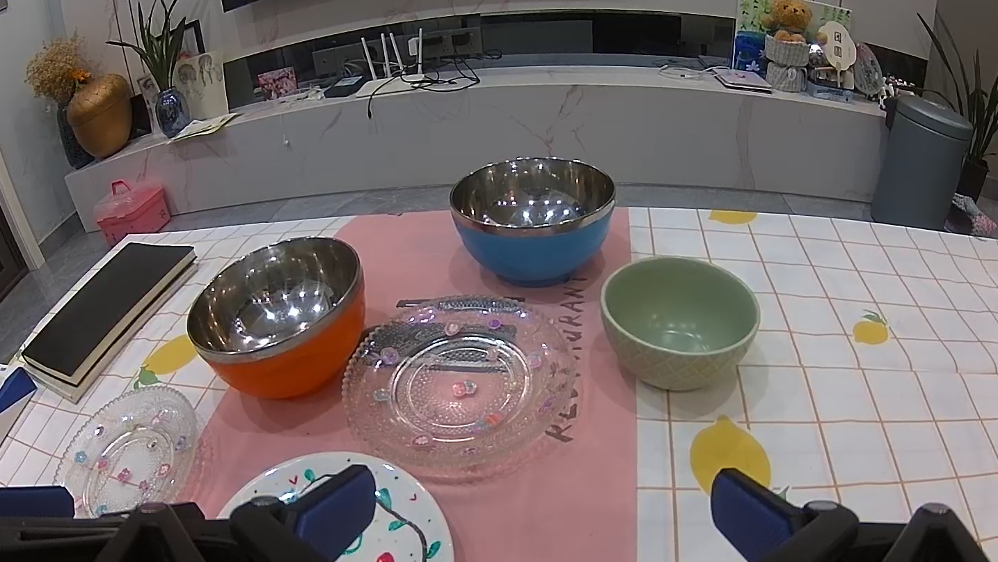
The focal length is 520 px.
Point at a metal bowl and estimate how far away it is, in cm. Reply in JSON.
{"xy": [276, 322], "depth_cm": 34.5}
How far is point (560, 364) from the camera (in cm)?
34.8
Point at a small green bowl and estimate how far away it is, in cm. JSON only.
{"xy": [678, 319], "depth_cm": 35.0}
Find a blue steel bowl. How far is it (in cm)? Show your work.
Position in the image: (527, 241)
Endpoints: (454, 222), (610, 222)
Apparent span = 610 - 454 = 156 px
Real span ≈ 11.2 cm
Depth = focal length · real span / apparent span = 520 · 11.2 / 156 = 37.3 cm
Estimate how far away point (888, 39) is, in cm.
122.6
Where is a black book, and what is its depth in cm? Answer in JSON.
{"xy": [102, 310], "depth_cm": 39.2}
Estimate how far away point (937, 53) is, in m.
1.191
